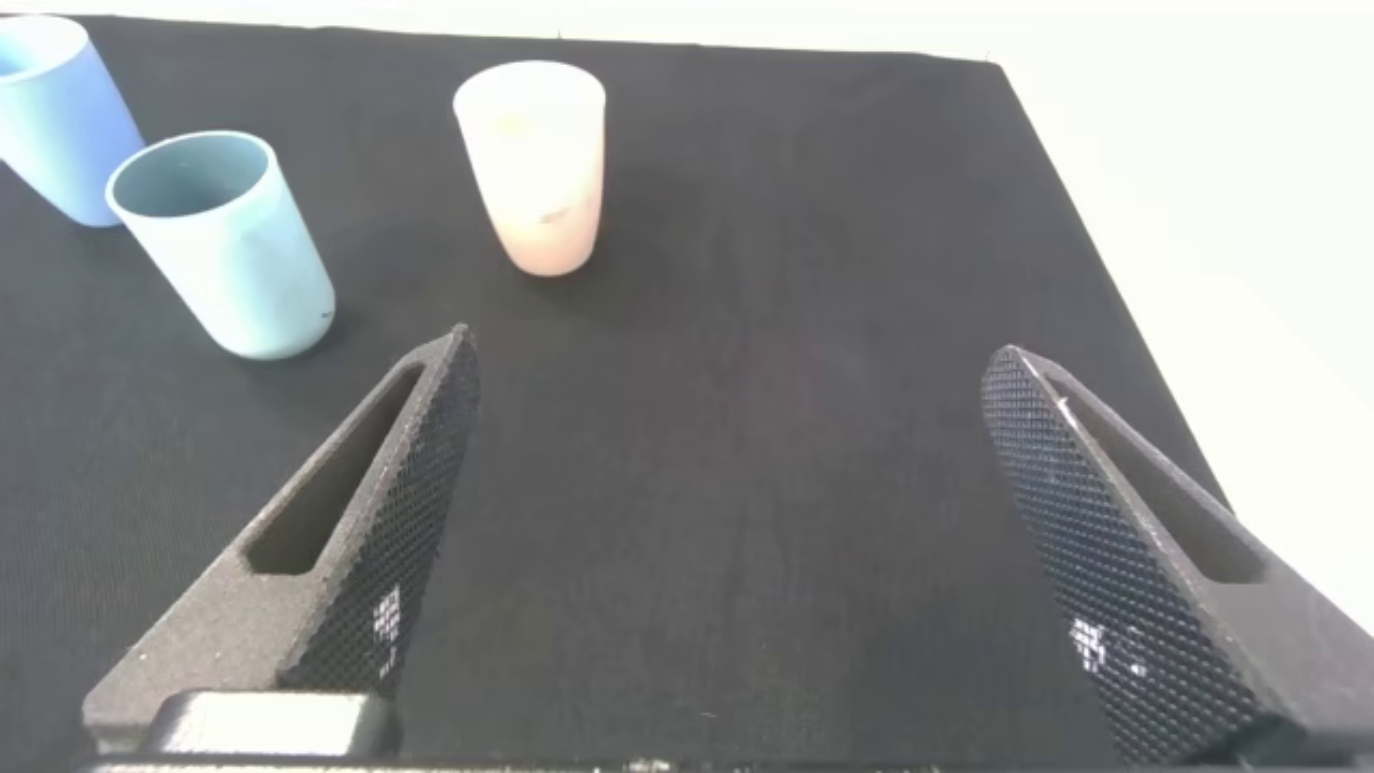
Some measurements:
How far from the camera would you say the mint-teal cup is? -> 31.9 cm
Point to a light blue cup. -> (61, 112)
Where in the image can you see a cream-beige cup? -> (533, 159)
